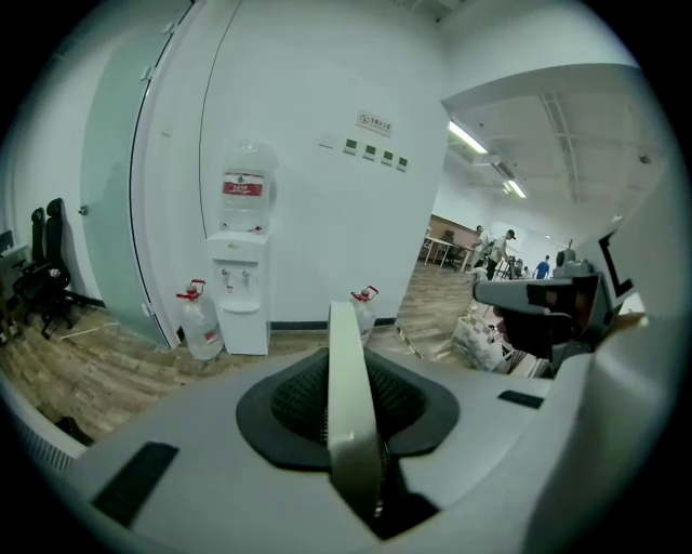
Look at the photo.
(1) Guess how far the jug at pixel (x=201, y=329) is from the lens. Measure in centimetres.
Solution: 72.5 centimetres.
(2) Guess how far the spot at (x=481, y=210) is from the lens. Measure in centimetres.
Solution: 386.9 centimetres.
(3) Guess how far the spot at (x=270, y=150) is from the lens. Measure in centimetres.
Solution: 59.9 centimetres.
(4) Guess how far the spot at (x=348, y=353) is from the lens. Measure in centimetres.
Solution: 9.4 centimetres.
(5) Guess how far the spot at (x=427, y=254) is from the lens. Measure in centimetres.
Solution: 398.5 centimetres.
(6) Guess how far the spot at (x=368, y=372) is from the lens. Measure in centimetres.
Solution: 8.5 centimetres.
